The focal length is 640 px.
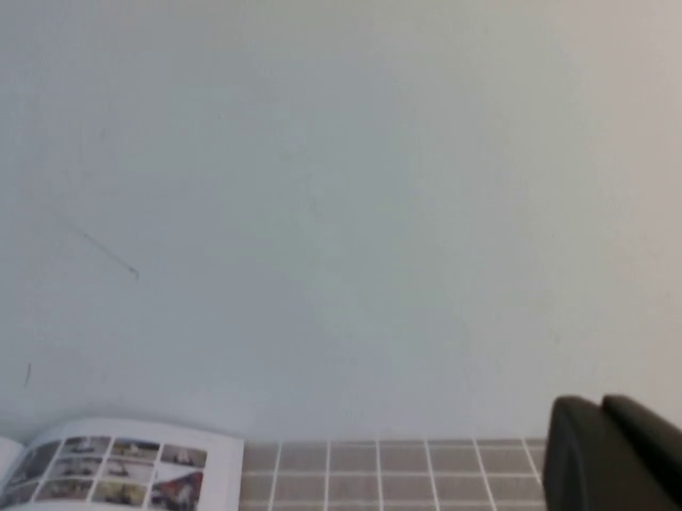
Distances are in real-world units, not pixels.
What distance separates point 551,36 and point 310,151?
20.0 cm

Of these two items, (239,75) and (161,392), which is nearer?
(239,75)

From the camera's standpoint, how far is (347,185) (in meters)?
0.532

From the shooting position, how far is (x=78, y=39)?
486mm

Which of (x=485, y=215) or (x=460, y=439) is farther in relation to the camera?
(x=460, y=439)

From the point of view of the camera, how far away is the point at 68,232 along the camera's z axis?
1.805 feet

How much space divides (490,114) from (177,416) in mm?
401

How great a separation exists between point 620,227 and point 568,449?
1.631 feet

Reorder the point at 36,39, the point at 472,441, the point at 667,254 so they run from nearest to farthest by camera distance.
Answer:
the point at 36,39 → the point at 667,254 → the point at 472,441

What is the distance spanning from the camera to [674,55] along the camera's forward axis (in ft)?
1.609

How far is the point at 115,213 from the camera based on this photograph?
54.3cm

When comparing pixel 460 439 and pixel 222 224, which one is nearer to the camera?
pixel 222 224

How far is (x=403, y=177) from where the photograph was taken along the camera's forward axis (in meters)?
0.529

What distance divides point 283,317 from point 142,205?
15.6 cm

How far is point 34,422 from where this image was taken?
2.059 feet

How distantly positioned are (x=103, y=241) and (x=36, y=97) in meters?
0.124

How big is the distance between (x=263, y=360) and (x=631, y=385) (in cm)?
35.1

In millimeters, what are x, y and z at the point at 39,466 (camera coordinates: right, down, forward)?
(-256, 169, 559)

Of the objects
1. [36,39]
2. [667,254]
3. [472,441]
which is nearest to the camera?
[36,39]

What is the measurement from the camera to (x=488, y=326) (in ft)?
1.942

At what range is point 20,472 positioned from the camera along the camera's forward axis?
560 mm

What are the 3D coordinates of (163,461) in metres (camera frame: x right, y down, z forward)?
(-0.156, 0.171, 0.577)

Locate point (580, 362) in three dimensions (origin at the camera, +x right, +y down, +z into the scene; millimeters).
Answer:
(227, 88, 611)
